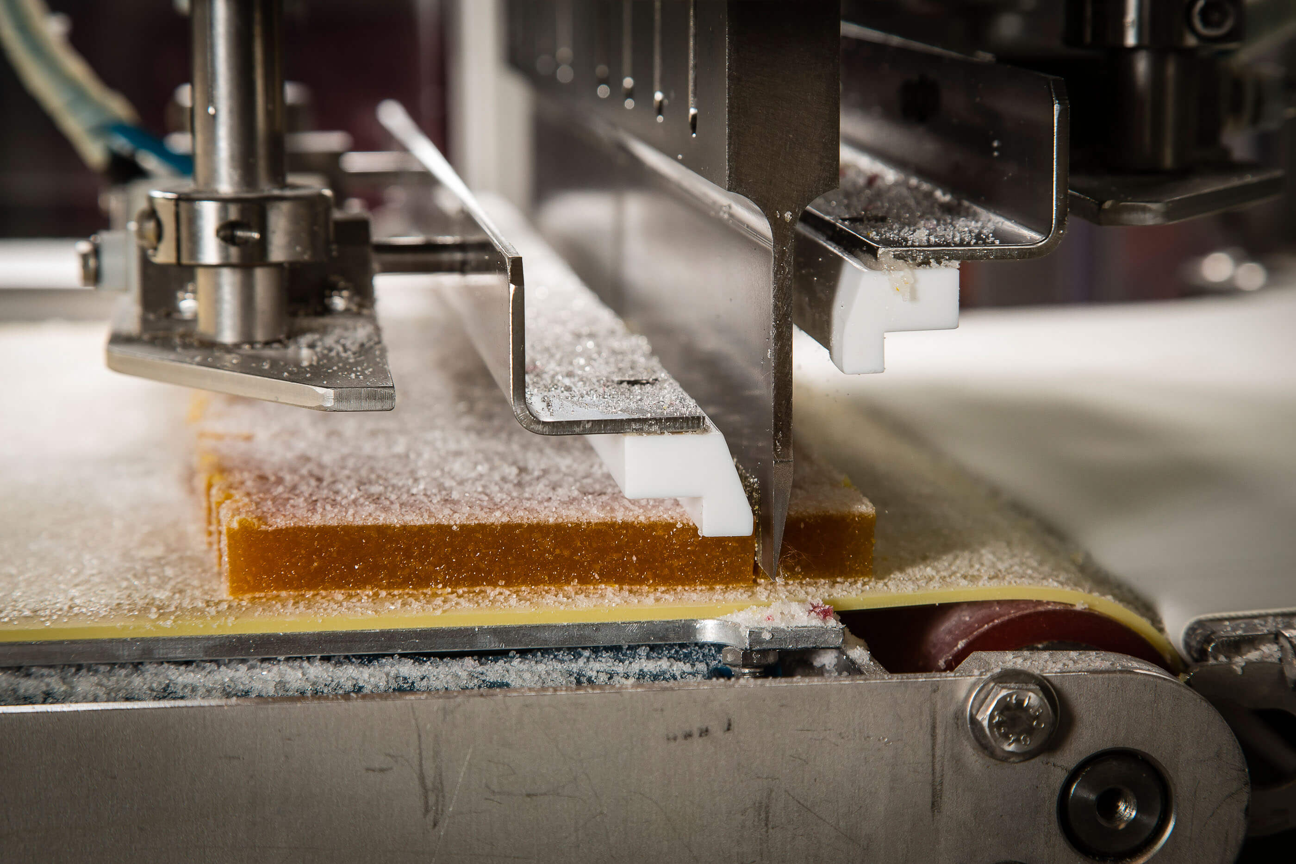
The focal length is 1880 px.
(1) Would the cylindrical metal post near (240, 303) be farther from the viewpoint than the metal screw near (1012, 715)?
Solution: Yes.
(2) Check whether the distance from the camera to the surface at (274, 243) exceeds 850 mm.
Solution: No.
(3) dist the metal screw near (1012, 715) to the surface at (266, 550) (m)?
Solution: Approx. 0.138 m.
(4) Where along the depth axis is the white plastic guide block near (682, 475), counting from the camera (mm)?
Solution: Approx. 343 mm.
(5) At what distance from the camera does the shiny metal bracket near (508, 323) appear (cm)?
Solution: Approx. 33.5 cm.
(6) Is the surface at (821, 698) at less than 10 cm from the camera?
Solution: No.
